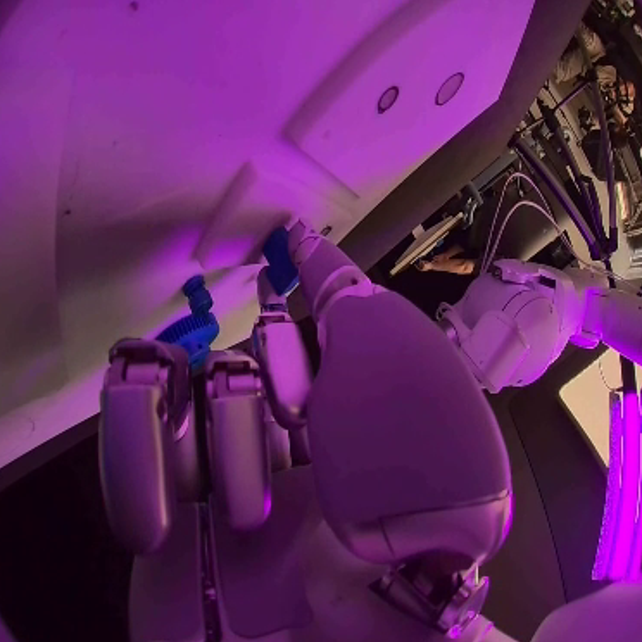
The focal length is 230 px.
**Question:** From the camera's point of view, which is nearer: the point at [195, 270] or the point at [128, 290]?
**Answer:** The point at [128, 290], by the look of it.

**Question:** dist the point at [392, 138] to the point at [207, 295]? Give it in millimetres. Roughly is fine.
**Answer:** Somewhere around 133 mm.

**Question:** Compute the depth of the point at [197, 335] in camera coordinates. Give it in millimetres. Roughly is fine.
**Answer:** It's about 160 mm away.

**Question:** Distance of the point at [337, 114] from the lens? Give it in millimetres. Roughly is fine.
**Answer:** The point at [337, 114] sits about 82 mm away.

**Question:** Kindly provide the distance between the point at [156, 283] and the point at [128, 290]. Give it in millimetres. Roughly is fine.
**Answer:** Straight line: 15 mm.

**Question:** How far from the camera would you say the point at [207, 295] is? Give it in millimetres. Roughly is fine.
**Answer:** The camera is 127 mm from the point at [207, 295].

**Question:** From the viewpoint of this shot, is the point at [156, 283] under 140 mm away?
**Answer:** yes

